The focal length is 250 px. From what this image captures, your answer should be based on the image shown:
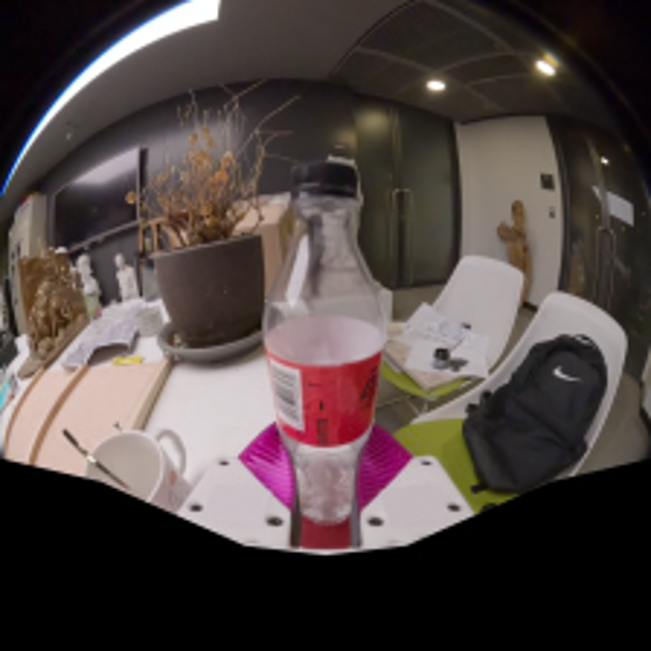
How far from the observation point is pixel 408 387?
30.10 inches

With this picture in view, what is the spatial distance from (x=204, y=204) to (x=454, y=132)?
160.13 inches

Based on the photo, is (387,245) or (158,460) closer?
(158,460)

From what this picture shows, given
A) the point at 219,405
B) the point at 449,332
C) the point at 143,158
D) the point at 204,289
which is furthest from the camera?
the point at 143,158

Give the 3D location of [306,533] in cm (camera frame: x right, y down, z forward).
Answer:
(-1.7, 17.3, 15.4)

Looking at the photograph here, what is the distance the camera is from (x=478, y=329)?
0.947 m

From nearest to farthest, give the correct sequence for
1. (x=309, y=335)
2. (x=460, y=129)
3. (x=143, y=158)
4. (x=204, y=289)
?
1. (x=309, y=335)
2. (x=204, y=289)
3. (x=143, y=158)
4. (x=460, y=129)

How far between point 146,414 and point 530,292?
3.510 meters

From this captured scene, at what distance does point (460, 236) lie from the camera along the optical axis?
327.8cm

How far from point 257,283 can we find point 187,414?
0.856ft

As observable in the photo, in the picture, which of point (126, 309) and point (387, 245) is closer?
point (126, 309)

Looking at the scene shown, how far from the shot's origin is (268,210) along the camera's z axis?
2.325ft

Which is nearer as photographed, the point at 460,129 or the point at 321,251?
the point at 321,251

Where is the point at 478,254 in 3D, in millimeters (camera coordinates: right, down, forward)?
(2172, -1005, 3088)

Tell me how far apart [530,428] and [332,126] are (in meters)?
2.955

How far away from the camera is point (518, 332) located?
2.054 m

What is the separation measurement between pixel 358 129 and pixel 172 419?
321.1 cm

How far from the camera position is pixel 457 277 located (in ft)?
3.443

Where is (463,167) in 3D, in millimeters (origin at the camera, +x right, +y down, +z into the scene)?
(2013, -2318, 2785)

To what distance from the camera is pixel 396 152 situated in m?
2.544

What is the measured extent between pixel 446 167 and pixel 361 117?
140.4 centimetres

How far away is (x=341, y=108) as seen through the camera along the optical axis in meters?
2.035

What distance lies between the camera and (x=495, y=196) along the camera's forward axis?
2468 millimetres
